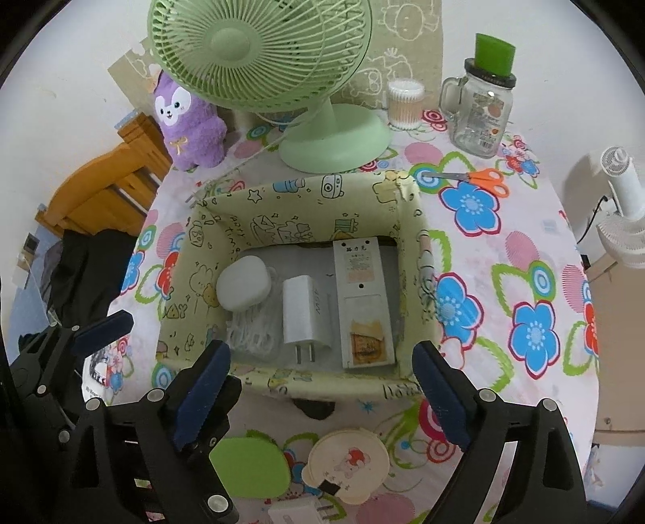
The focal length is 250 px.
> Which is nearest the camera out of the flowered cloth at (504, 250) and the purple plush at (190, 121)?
flowered cloth
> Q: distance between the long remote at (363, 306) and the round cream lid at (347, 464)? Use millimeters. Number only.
145
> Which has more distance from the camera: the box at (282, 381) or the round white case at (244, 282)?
round white case
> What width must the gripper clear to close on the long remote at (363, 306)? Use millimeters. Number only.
43
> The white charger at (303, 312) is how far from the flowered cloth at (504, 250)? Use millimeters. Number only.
231
